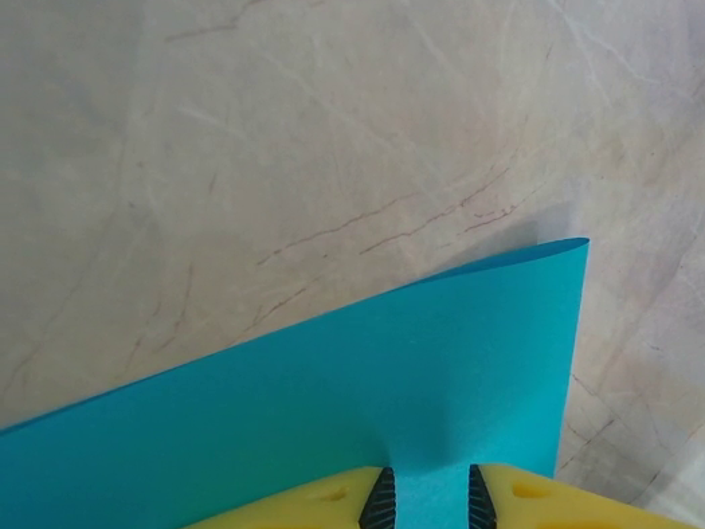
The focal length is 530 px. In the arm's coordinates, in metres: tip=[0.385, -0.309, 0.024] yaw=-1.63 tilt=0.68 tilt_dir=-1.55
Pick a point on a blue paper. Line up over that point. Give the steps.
Blue paper: pixel (434, 376)
Going straight down, the gripper lands at: (420, 484)
Error right in the image ≈ 0.003 m
Error up in the image ≈ 0.021 m
Image right, in the arm's axes = (cos(yaw), sin(yaw)) = (cos(-1.63), sin(-1.63)) = (-0.059, -0.998)
Image up, in the arm's axes = (-sin(yaw), cos(yaw)) = (0.998, -0.059)
Move = error right × image right + error up × image up = 0.003 × (-0.059, -0.998) + 0.021 × (0.998, -0.059) = (0.021, -0.004) m
Target = tip + move = (0.385, -0.309) + (0.021, -0.004) = (0.406, -0.313) m
Distance to move = √(0.021² + (-0.004)²) = 0.021 m
Lined up already (within 0.02 m)? 0.021 ≥ 0.02, so no
